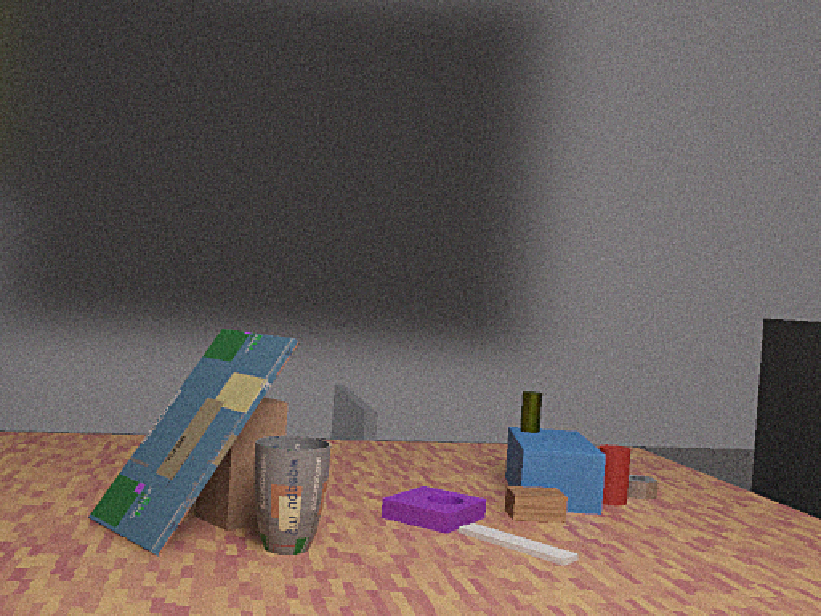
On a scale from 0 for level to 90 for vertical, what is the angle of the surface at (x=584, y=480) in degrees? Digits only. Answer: 90
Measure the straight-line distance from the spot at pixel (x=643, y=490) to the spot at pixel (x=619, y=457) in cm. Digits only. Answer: 7
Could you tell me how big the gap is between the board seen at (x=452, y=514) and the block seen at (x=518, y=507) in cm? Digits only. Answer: 3
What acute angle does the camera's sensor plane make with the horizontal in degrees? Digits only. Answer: 89
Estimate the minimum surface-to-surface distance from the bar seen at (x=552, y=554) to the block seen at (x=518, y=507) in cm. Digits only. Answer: 6
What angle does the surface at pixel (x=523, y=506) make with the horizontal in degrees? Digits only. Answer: 89
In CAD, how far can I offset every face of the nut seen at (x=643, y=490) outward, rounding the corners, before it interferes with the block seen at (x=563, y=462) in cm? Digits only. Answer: 5
